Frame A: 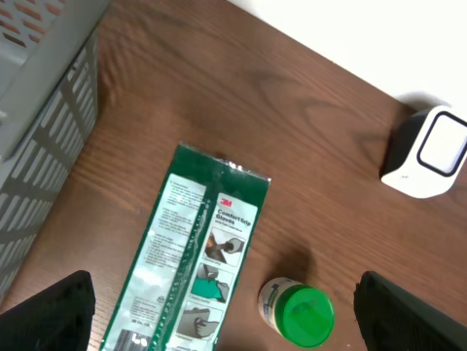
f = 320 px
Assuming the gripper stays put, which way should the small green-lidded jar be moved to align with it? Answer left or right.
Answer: left
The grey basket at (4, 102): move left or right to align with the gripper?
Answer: right
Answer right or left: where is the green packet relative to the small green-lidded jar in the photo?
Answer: left
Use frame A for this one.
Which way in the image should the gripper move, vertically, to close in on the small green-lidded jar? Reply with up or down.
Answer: down
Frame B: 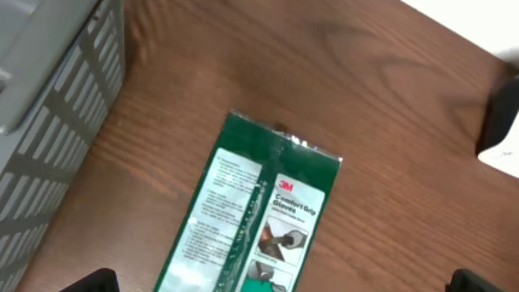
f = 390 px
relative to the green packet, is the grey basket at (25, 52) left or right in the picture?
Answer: left
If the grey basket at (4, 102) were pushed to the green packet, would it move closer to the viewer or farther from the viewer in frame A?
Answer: farther
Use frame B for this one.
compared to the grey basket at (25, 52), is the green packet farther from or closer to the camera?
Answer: farther
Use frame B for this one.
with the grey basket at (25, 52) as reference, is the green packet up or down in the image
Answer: down
